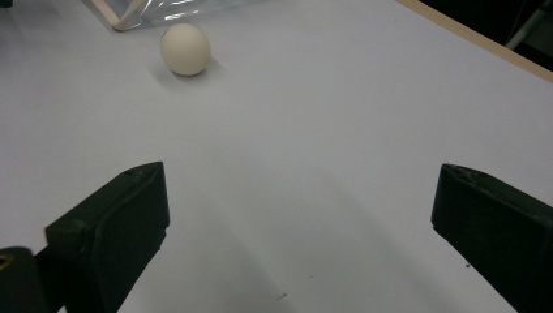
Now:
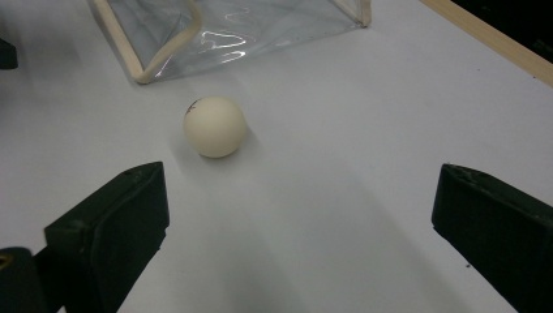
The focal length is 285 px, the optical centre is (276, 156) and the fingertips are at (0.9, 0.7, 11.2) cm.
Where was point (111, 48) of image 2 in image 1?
[87, 6]
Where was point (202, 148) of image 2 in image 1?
[176, 66]
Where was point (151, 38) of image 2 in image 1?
out of view
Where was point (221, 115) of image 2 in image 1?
[190, 37]
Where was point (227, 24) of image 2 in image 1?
out of view
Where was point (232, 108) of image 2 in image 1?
[199, 34]
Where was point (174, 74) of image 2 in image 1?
[145, 24]
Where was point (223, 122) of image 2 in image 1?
[192, 44]
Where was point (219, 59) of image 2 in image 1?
[182, 13]
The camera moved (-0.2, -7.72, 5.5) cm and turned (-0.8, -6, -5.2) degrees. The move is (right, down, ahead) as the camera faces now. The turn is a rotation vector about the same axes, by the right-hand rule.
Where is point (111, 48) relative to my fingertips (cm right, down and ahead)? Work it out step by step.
Same point in image 1: (87, 6)
Lens distortion: small
Corrected for the turn = (87, 6) rotated by (0.8, 6, 5.2) degrees = (139, -5)
Parallax in y = -5 - 48 = -53 px
Pixels from centre = -5 - 156 = -161 px
Depth = (focal length · move down - pixels from centre · move ahead) / parallax = (285 · (-7.72) - (-161) · 5.5) / (-53) = (-2200.2 - (-885.5)) / (-53) = -1314.7 / (-53) = 24.8 cm
Right of the camera = (x - centre x) · depth / focal length = (111 - 276) · 24.8 / 285 = -14.4 cm
Down from the camera = (y - centre y) · depth / focal length = (48 - 156) · 24.8 / 285 = -9.4 cm
From the fingertips = (right, down, depth) - fingertips = (-14.4, -9.4, 24.8) - (0.9, 0.7, 11.2) = (-15.3, -10.1, 13.6) cm
Between the fingers? no
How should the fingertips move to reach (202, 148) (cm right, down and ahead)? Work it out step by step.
Same point in image 1: (176, 66)
Lens distortion: small
Corrected for the turn = (176, 66) rotated by (0.8, 6, 5.2) degrees = (216, 57)
Parallax in y = 57 - 148 = -91 px
Pixels from centre = 57 - 156 = -99 px
Depth = (focal length · move down - pixels from centre · move ahead) / parallax = (285 · (-7.72) - (-99) · 5.5) / (-91) = (-2200.2 - (-544.5)) / (-91) = -1655.7 / (-91) = 18.2 cm
Right of the camera = (x - centre x) · depth / focal length = (202 - 276) · 18.2 / 285 = -4.7 cm
Down from the camera = (y - centre y) · depth / focal length = (148 - 156) · 18.2 / 285 = -0.5 cm
From the fingertips = (right, down, depth) - fingertips = (-4.7, -0.5, 18.2) - (0.9, 0.7, 11.2) = (-5.6, -1.2, 7.0) cm
Between the fingers? no
